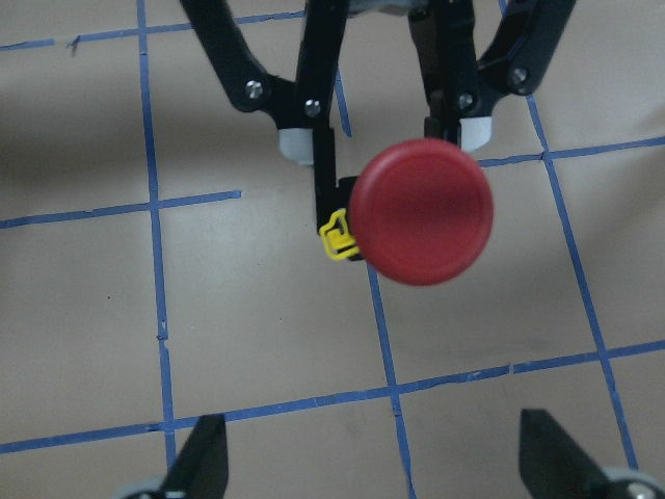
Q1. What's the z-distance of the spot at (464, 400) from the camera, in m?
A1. 0.514

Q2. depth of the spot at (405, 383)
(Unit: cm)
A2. 51.7

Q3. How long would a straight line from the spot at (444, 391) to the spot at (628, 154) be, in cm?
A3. 36.8

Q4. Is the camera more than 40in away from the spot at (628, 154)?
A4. No

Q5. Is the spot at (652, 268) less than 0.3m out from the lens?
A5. No

